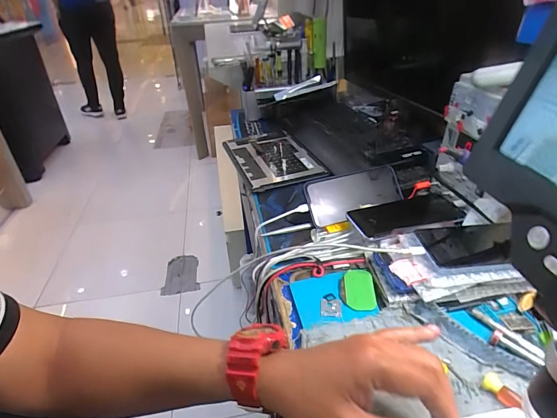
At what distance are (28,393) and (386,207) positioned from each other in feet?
1.588

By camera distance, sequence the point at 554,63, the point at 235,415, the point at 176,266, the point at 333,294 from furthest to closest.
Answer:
1. the point at 176,266
2. the point at 235,415
3. the point at 333,294
4. the point at 554,63

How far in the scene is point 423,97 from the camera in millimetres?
1240

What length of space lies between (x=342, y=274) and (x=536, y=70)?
347 mm

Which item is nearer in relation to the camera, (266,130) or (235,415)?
(266,130)

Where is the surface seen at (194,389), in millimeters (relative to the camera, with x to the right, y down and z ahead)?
(-74, 160, 317)

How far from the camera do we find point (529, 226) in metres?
0.163

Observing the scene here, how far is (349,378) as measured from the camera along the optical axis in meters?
0.259

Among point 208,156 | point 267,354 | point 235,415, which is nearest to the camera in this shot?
point 267,354

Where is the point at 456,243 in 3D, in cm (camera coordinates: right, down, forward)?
(25.8, 5.0, 51.9)

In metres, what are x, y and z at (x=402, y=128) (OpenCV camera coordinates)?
(0.304, -0.198, 0.882)

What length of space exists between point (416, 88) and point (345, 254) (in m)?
0.907

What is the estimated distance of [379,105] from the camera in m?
1.004

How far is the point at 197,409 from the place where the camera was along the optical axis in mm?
1097

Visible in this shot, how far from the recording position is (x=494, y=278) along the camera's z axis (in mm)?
409

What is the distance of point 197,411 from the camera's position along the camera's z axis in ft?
3.587

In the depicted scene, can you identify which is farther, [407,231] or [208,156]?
[208,156]

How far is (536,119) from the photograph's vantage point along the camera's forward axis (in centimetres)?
16.7

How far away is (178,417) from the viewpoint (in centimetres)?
109.3

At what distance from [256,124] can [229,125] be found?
5.041 feet

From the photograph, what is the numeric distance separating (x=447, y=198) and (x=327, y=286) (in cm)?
26.5

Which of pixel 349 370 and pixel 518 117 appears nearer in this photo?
pixel 518 117

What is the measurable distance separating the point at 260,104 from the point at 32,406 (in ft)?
2.823
